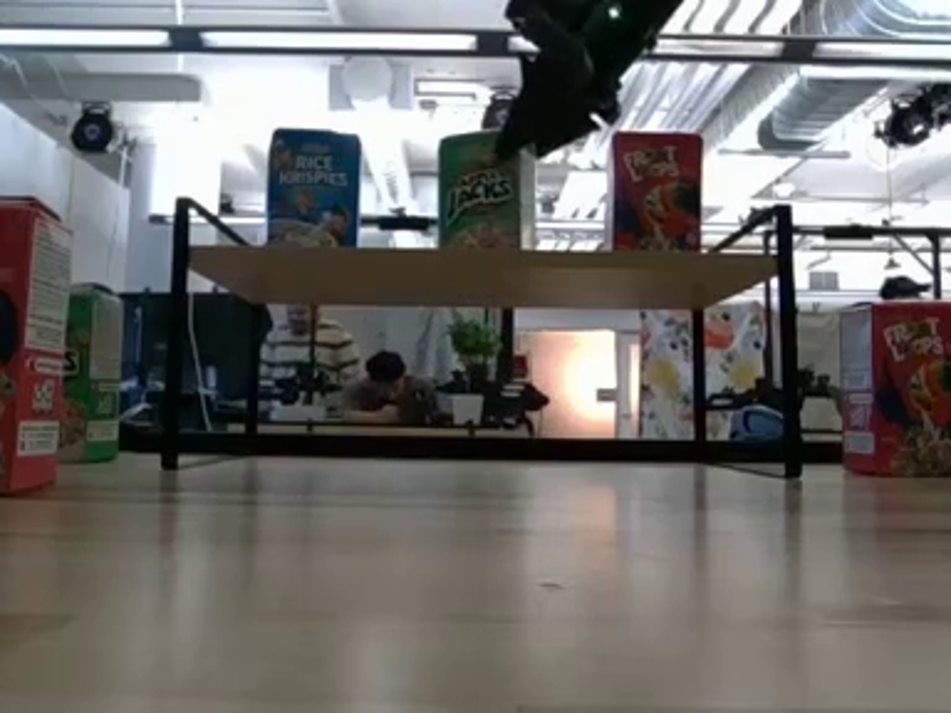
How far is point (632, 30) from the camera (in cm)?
61.4
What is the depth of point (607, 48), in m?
0.62
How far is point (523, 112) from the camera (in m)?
0.63
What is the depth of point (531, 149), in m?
0.69
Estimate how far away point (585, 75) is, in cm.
56.8
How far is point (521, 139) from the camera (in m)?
0.63
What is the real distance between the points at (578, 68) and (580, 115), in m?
0.13
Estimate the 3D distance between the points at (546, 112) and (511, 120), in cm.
3.0
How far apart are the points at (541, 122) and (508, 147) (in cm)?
3.4
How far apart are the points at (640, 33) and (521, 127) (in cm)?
11.2
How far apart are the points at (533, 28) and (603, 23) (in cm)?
7.8
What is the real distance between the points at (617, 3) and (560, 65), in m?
0.09
